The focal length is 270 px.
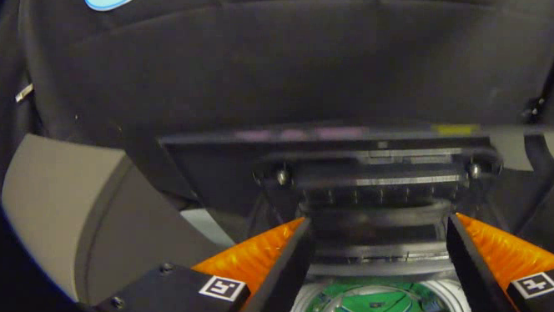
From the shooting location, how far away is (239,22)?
513 millimetres

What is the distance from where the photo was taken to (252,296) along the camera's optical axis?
0.09m

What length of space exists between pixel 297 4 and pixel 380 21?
17.5 centimetres

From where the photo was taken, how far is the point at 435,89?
1.773 feet

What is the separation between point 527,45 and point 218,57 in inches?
29.28

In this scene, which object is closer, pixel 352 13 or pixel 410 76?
pixel 352 13

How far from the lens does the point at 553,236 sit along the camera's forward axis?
494 mm

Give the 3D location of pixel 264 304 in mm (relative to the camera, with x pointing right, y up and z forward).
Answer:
(-11, -59, 83)

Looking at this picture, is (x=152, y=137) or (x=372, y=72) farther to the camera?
(x=152, y=137)

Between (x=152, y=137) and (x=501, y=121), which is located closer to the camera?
(x=501, y=121)

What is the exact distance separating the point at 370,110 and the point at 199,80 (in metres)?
0.43

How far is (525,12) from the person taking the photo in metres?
0.33

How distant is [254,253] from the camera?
12.4 centimetres

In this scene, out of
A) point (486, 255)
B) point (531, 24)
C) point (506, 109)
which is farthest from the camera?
point (506, 109)

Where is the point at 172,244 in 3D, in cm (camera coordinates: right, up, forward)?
(-13.7, -12.3, 29.8)

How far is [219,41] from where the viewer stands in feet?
1.81

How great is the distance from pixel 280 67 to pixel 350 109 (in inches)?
8.05

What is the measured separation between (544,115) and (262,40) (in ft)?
2.59

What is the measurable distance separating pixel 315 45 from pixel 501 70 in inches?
18.09

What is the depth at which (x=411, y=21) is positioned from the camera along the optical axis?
433 mm

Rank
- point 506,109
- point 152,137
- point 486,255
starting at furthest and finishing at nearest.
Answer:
point 152,137
point 506,109
point 486,255

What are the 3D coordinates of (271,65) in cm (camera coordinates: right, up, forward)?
(-2.1, 22.3, 57.6)

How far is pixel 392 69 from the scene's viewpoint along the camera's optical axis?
1.728ft
